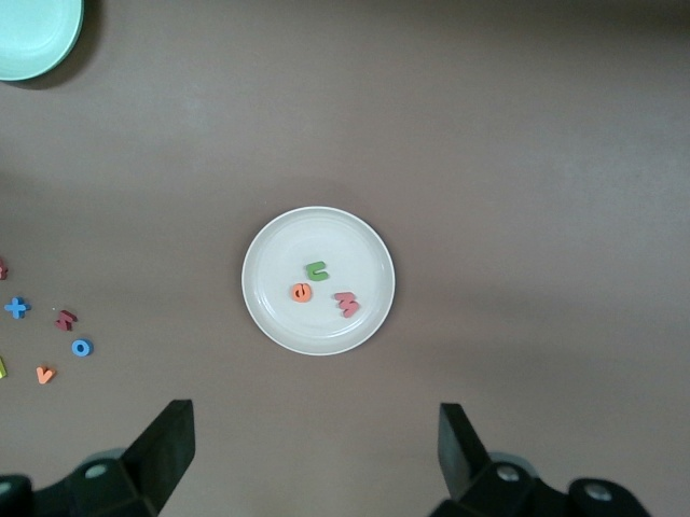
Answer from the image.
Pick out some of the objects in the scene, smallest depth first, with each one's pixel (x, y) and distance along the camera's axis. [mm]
white plate: [357, 260], 549 mm
blue plus sign: [17, 307], 582 mm

